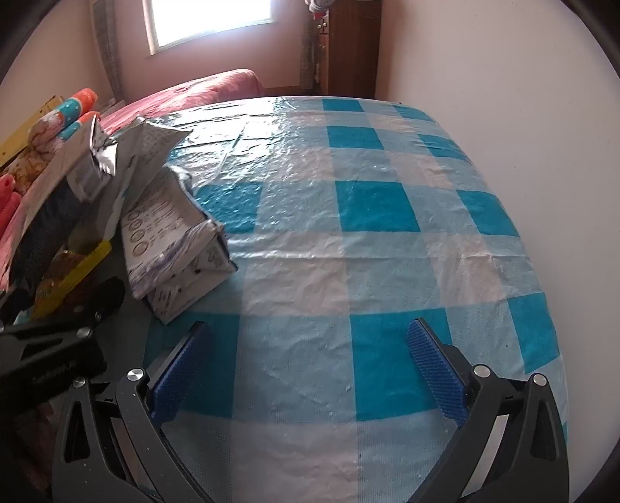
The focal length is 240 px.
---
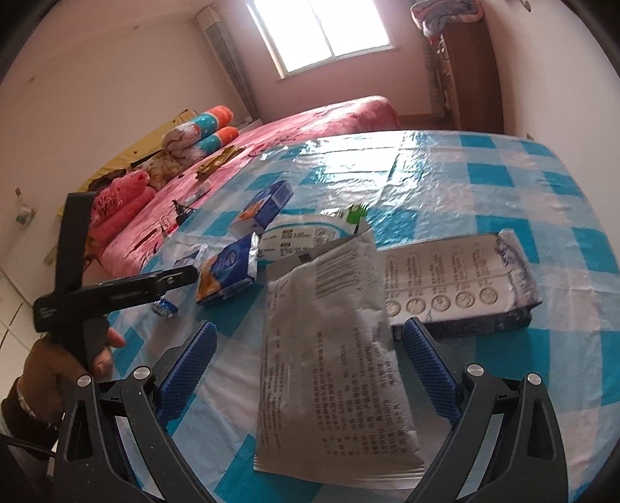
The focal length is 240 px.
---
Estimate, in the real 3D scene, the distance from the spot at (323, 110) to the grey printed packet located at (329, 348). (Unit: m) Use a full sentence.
The estimated distance from the grey printed packet located at (329, 348) to the spot at (323, 110) is 1.741 m.
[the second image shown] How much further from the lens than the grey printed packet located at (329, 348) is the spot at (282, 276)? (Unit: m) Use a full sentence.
Depth-wise, the spot at (282, 276) exceeds the grey printed packet located at (329, 348) by 0.061 m.
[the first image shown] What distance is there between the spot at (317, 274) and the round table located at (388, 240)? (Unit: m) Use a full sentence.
Going straight from the spot at (317, 274) to the round table located at (388, 240) covers 0.052 m.
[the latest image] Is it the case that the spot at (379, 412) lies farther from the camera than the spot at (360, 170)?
no
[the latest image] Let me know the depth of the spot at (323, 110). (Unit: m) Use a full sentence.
Relative to the camera, the spot at (323, 110) sits at a depth of 1.466 m.
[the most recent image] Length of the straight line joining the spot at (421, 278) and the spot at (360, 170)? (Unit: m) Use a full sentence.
A straight line from the spot at (421, 278) to the spot at (360, 170) would be 0.215 m long.
